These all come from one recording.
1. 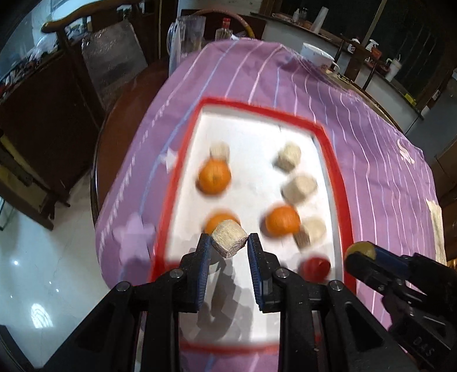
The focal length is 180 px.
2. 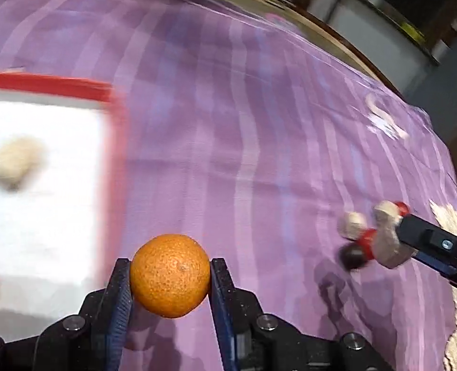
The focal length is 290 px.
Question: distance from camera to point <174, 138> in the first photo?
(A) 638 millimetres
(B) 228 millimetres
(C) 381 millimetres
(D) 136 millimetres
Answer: B

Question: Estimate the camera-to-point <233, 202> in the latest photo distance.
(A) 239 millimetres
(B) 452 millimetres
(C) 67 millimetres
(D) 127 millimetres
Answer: A

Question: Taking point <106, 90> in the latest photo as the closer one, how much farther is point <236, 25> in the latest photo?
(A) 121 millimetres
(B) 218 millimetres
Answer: B

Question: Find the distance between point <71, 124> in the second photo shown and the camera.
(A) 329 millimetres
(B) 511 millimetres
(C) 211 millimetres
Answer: C

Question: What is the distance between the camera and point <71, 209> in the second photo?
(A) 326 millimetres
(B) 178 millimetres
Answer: B

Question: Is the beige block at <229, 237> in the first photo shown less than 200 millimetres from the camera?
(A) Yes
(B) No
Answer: A

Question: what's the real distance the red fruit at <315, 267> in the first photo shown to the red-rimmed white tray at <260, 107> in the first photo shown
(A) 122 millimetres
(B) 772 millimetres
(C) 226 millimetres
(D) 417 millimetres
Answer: C

